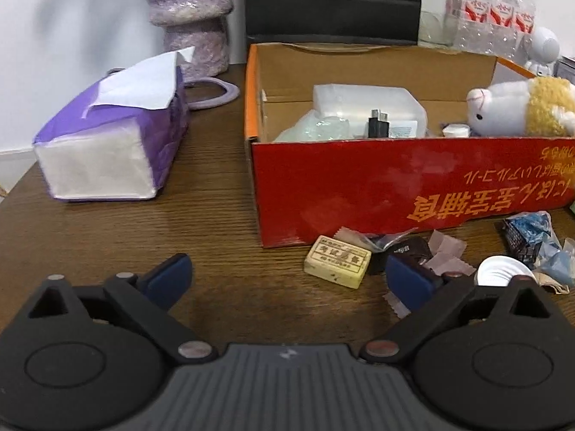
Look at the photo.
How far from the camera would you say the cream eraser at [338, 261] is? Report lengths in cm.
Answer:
Around 16.3 cm
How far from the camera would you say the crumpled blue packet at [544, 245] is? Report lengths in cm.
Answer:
Around 14.5 cm
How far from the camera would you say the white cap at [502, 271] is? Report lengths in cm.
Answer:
Around 14.3 cm
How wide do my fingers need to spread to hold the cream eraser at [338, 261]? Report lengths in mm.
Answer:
Around 23 mm
